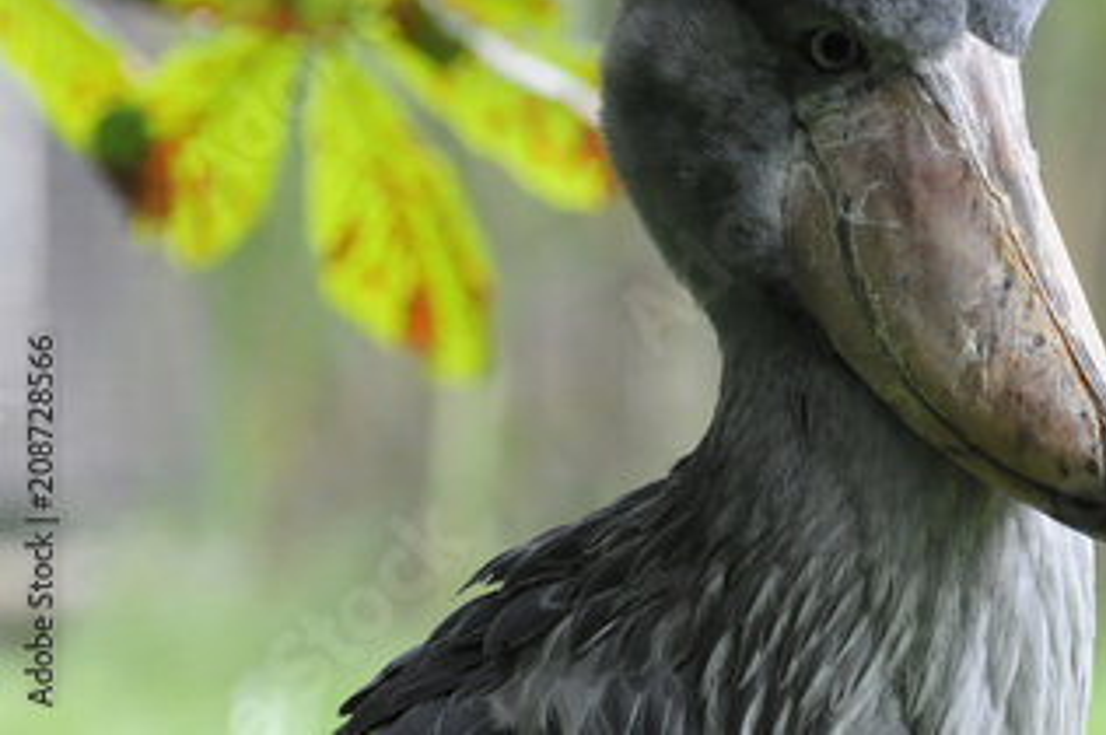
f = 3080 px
(1) Where along the depth axis is the yellow leaf at <393, 225>, counting from the camera? Answer in a sentence.
Solution: Its depth is about 45.2 inches.
(2) Checking: how far is the spot at pixel <201, 211> from my camera right now? Answer in a sentence.
Solution: It's roughly 45.5 inches from the lens.
(3) how far apart the spot at pixel <593, 176> and the yellow leaf at <393, 225>
Tell me briefly.
Solution: Roughly 3.1 inches in a straight line.
(4) What is the Euclidean distance between the spot at pixel <509, 47> and the spot at pixel <201, 211>? Tell me briefly.
Solution: Just about 5.2 inches.
(5) What depth does the camera see the spot at pixel <183, 197> at? Answer in a sentence.
Solution: It's roughly 45.2 inches from the lens.
(6) How far into the scene is the spot at pixel <593, 176>, counting from the camera? Tell me briefly.
Solution: Close to 46.3 inches.
(7) Determine whether the spot at pixel <509, 47> is located at a distance greater than 100 inches from the camera. Answer yes or no.
Solution: no
